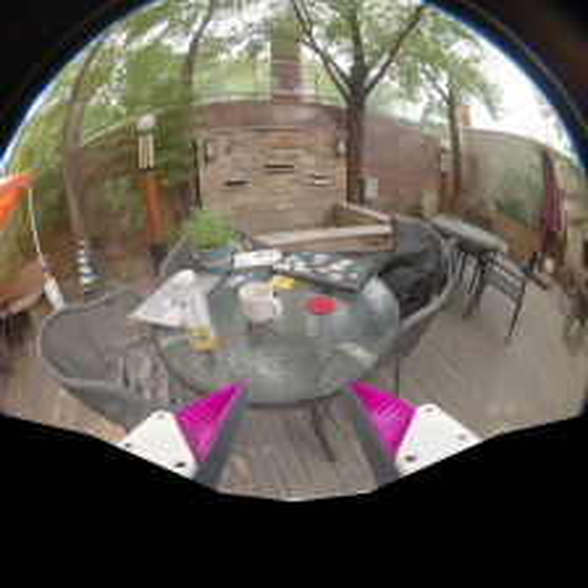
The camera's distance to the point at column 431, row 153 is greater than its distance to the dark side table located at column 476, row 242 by 2.45 meters.
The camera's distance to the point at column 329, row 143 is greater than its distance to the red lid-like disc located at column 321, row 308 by 2.58 meters.
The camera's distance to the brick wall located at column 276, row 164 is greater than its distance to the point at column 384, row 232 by 0.54 meters.
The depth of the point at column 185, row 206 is 3.01 meters.
